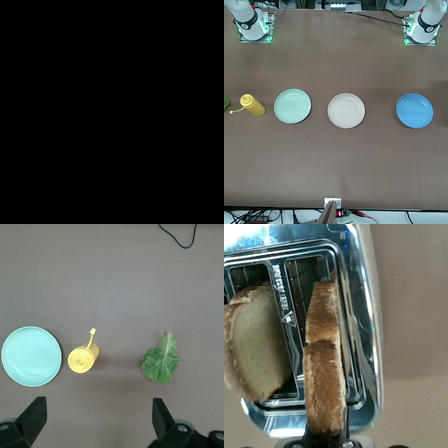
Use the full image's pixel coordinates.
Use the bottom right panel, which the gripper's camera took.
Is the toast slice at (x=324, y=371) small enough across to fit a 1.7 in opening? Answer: yes
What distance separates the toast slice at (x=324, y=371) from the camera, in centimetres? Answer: 14 cm
